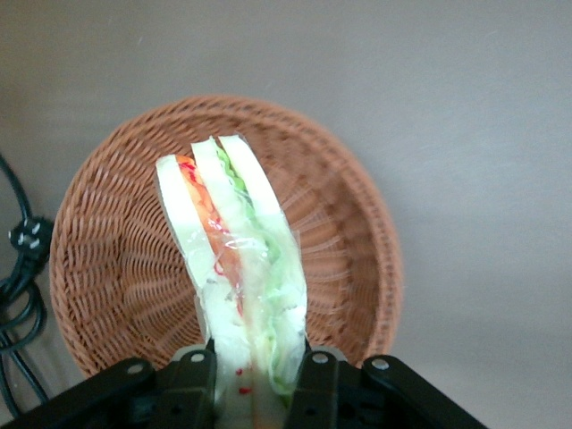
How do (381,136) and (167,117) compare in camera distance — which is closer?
(167,117)

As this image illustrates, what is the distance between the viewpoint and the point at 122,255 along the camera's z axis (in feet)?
1.095

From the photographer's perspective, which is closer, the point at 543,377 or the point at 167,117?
the point at 167,117

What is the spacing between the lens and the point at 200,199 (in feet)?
0.535

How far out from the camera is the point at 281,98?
31.9cm

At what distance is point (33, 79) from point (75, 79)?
4.4 centimetres

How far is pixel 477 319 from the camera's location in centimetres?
31.3

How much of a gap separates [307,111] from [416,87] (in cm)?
9.8

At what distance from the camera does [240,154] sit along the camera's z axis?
0.586 ft

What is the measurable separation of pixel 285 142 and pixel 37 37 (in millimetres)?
278

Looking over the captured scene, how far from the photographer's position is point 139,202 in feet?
1.069

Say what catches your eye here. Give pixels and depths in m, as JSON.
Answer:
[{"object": "wedge", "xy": [233, 259], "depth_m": 0.146}]

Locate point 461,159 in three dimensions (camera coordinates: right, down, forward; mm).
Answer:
(153, -53, 306)

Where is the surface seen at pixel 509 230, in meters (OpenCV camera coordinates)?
(0.196, 0.010, 0.305)

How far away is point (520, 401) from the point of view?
31.4 cm

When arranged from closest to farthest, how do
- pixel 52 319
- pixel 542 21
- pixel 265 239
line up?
1. pixel 265 239
2. pixel 542 21
3. pixel 52 319

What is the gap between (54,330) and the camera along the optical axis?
1.181ft

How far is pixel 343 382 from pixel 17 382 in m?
0.421
